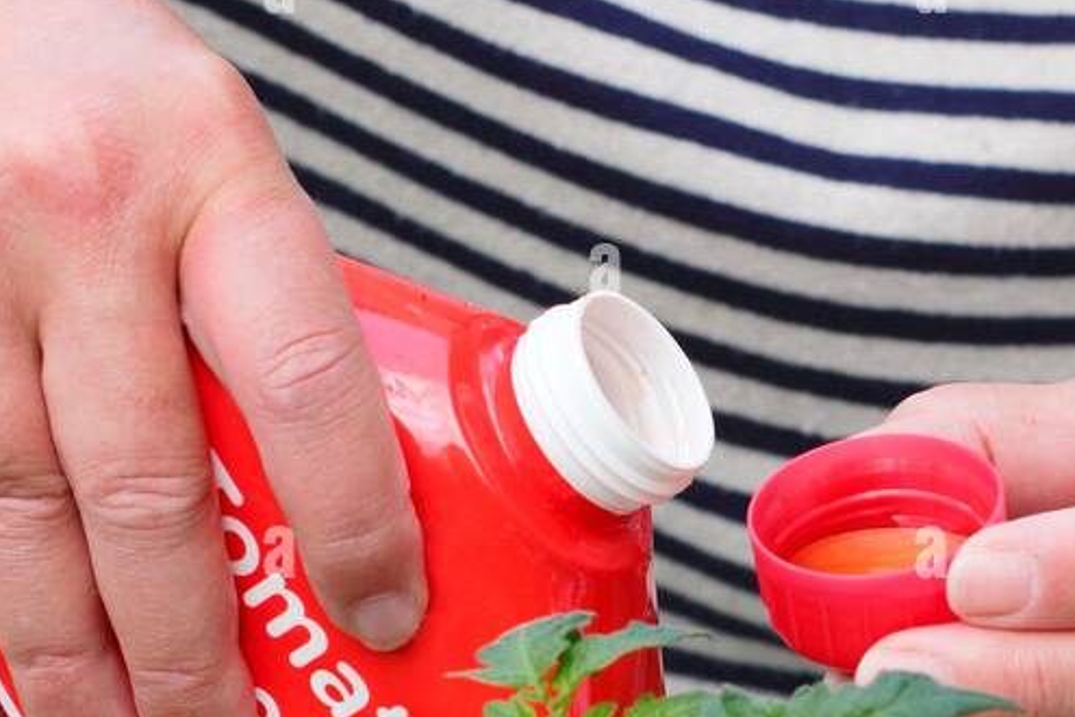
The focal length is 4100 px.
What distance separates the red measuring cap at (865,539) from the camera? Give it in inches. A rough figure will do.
26 inches.
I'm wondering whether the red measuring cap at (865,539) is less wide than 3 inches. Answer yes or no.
Yes.
